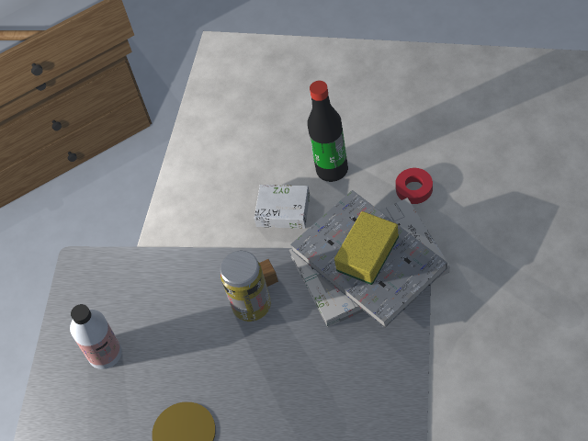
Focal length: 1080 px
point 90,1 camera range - 2.78 metres
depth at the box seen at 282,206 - 1.92 metres
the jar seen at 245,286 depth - 1.74 metres
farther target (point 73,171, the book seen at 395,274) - point 73,171
